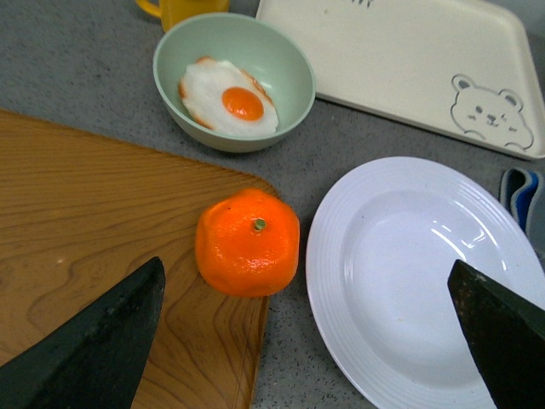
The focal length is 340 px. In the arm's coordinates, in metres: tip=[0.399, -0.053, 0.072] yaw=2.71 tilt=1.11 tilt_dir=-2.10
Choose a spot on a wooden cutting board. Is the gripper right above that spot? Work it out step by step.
Wooden cutting board: at (94, 204)
Where the gripper would land: (236, 359)
Error right in the picture ≈ -0.117 m
Error up in the picture ≈ 0.098 m
Picture right, in the arm's axes = (cos(yaw), sin(yaw)) = (cos(2.71), sin(2.71)) = (-0.908, 0.418)
Picture up, in the arm's axes = (-sin(yaw), cos(yaw)) = (-0.418, -0.908)
Move = error right × picture right + error up × picture up = -0.117 × (-0.908, 0.418) + 0.098 × (-0.418, -0.908) = (0.065, -0.138) m
New position = tip + move = (0.399, -0.053) + (0.065, -0.138) = (0.464, -0.191) m
Length of the move = √(0.065² + (-0.138)²) = 0.153 m
Lined up (within 0.02 m)? 0.153 ≥ 0.02, so no
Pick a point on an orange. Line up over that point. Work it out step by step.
Orange: at (247, 238)
Where the gripper would land: (236, 359)
Error right in the picture ≈ -0.006 m (measured in the arm's xy plane; from this camera angle, the point appears right of the landing spot)
Error up in the picture ≈ 0.059 m
Picture right, in the arm's axes = (cos(yaw), sin(yaw)) = (cos(2.71), sin(2.71)) = (-0.908, 0.418)
Picture up, in the arm's axes = (-sin(yaw), cos(yaw)) = (-0.418, -0.908)
Move = error right × picture right + error up × picture up = -0.006 × (-0.908, 0.418) + 0.059 × (-0.418, -0.908) = (-0.019, -0.056) m
New position = tip + move = (0.399, -0.053) + (-0.019, -0.056) = (0.380, -0.109) m
Length of the move = √((-0.019)² + (-0.056)²) = 0.059 m
Lined up before the move (within 0.02 m)? 0.059 ≥ 0.02, so no
